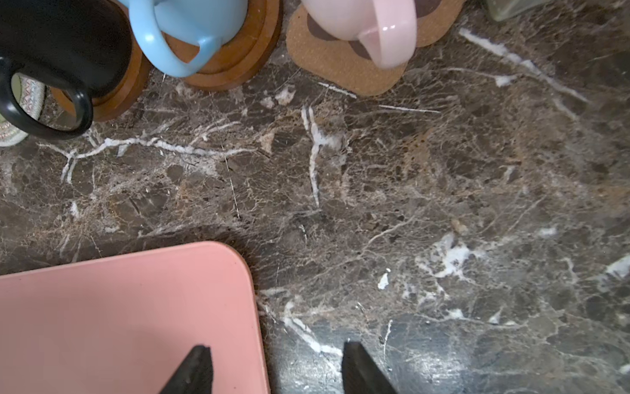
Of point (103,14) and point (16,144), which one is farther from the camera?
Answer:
point (16,144)
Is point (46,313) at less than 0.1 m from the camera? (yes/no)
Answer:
no
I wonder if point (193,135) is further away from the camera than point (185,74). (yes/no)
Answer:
yes
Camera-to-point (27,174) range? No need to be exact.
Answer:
0.25 m
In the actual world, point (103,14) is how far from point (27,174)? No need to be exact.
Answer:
0.18 m
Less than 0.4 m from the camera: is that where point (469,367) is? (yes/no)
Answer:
yes
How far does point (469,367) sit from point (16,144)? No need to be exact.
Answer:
0.44 m
